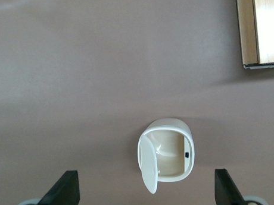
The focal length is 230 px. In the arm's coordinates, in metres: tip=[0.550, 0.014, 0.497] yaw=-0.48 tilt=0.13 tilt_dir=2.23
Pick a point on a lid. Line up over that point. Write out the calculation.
Lid: pixel (148, 165)
Where the gripper would land: (183, 94)
Gap right in the image ≈ -0.078 m
Gap up in the image ≈ -0.152 m
Image right, in the arm's axes = (cos(yaw), sin(yaw)) = (cos(-0.48), sin(-0.48)) = (0.887, -0.462)
Image up, in the arm's axes = (-sin(yaw), cos(yaw)) = (0.462, 0.887)
Move = gap right × image right + gap up × image up = -0.078 × (0.887, -0.462) + (-0.152) × (0.462, 0.887) = (-0.139, -0.099) m
New position = tip + move = (0.550, 0.014) + (-0.139, -0.099) = (0.411, -0.085) m
Length of the move = √((-0.139)² + (-0.099)²) = 0.171 m
Already lined up (within 0.02 m)? 0.171 ≥ 0.02, so no
